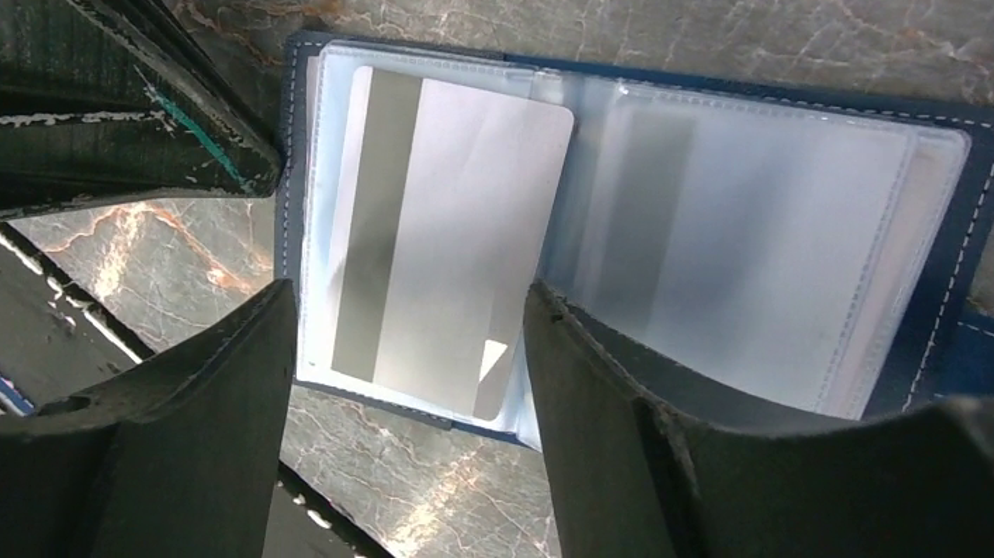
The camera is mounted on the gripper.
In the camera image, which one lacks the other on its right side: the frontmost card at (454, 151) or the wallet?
the wallet
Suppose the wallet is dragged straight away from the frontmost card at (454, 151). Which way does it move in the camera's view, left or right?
right
